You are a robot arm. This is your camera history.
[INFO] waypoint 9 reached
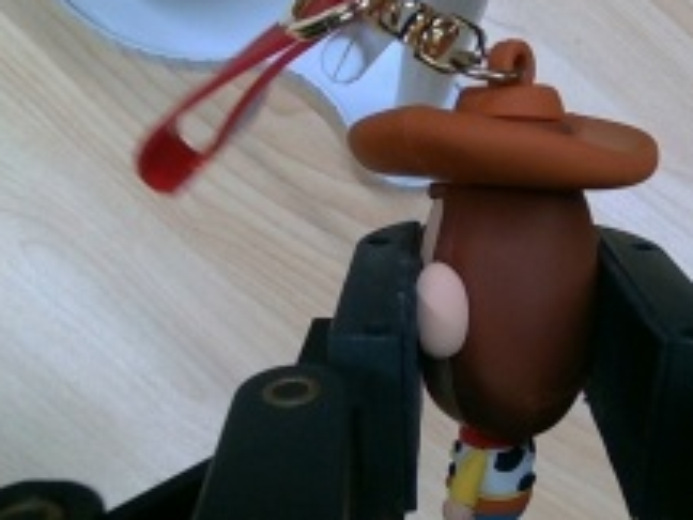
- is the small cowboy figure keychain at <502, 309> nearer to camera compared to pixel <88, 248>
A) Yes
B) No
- A)
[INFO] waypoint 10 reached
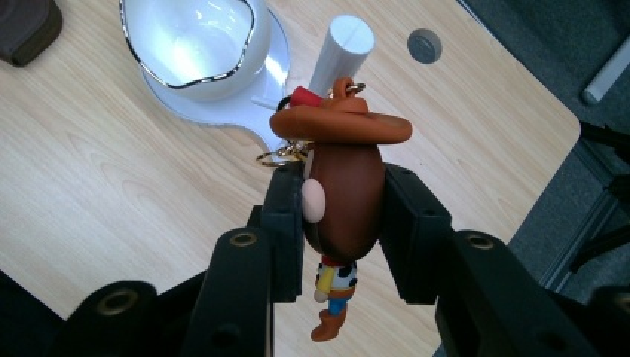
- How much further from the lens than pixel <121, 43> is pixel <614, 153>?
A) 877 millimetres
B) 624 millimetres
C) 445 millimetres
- A)
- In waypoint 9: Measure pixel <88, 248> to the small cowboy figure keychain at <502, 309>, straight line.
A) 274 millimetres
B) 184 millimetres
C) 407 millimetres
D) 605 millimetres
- A)
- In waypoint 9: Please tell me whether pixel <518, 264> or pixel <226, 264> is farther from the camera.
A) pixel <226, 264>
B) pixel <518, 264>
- A)
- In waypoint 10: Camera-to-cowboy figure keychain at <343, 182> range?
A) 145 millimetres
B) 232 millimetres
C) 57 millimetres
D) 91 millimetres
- D)
